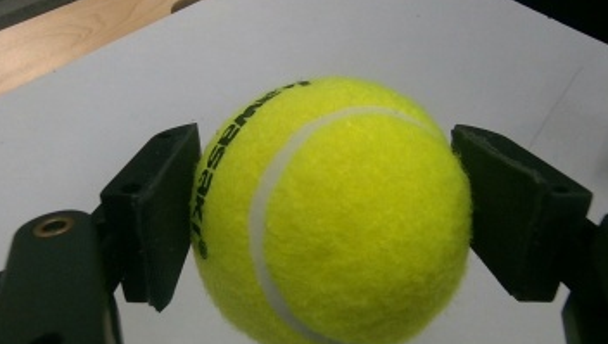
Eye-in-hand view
Now determine: point (182, 234) or point (92, 28), which is farther from the camera?

point (92, 28)

What distance separates the ball at (332, 216) from the camera?

approximately 58 mm

How far is point (600, 70) located from point (582, 180)?

approximately 154 mm

Tell me the distance from the camera to point (234, 28).

approximately 329 mm

From the camera's viewpoint, is point (600, 70) closer in than point (353, 251)? Yes or no?

no

Checking: how far is point (582, 180) from my camera right now?

approximately 279 mm

Would point (555, 210) be more than 100 mm from the camera in this shot? Yes or no?

no

